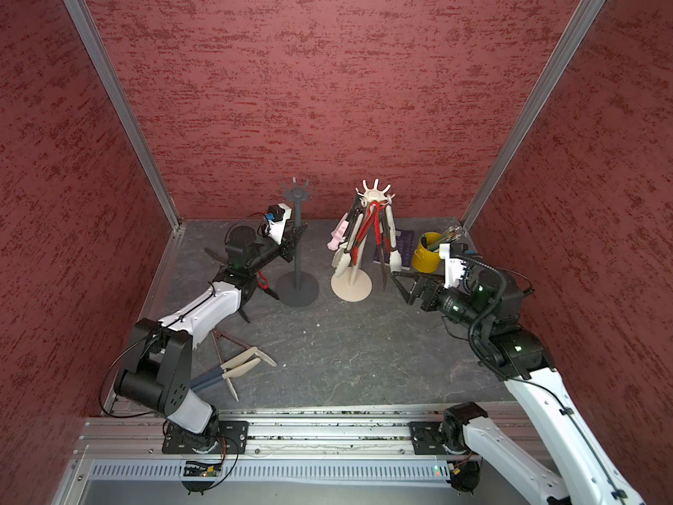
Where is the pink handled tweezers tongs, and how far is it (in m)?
(338, 233), 0.796 m
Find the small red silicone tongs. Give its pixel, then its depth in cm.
(374, 205), 70.3 cm
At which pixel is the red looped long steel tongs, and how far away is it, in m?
(376, 205), 0.709 m
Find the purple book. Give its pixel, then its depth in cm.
(406, 238), 116.7 cm
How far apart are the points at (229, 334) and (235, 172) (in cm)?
55.4
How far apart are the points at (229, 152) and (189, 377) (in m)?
0.758
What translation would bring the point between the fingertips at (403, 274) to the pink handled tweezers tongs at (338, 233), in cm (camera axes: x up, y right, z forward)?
9.9, -13.8, 10.5
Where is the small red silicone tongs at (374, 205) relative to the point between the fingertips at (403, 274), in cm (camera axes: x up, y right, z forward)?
15.7, -6.2, 1.1
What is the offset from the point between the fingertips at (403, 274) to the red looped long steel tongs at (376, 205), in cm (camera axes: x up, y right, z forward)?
15.8, -5.7, 1.8
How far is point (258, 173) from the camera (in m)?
1.082
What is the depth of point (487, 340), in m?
0.506
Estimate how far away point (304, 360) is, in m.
0.881
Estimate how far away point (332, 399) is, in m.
0.814
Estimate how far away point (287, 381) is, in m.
0.848
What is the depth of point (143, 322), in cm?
47.6
